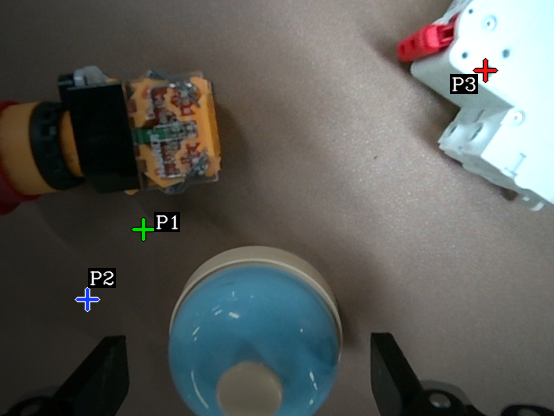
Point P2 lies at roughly 16 cm from the camera.
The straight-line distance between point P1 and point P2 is 4 cm.
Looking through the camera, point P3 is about 11 cm away.
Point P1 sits 16 cm from the camera.
